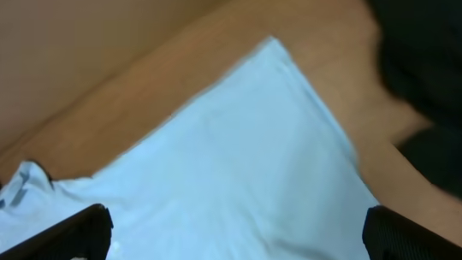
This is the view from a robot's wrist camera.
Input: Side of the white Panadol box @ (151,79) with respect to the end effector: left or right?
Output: This photo doesn't show any white Panadol box.
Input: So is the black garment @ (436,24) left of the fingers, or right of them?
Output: Right
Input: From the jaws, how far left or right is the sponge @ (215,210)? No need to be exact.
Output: The camera can't see the sponge from here.
